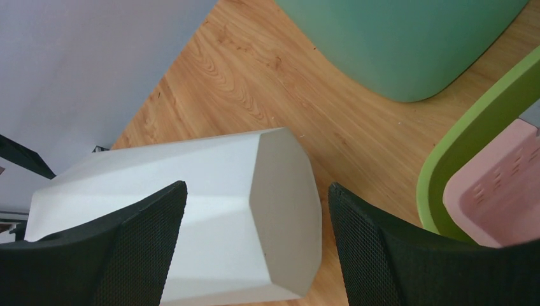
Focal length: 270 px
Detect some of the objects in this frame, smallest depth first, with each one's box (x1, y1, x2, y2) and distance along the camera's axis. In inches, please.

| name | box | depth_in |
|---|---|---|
| pink plastic container | [443, 119, 540, 247] | 7.6 |
| green bin | [416, 47, 540, 241] | 7.8 |

